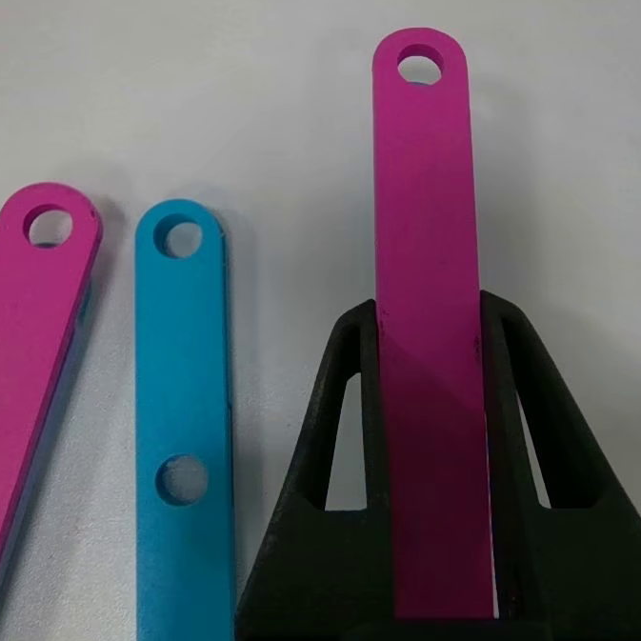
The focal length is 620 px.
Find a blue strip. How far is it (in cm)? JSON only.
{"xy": [186, 531], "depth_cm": 12.2}
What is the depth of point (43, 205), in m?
0.129
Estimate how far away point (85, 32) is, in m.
0.149
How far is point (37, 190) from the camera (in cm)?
12.9
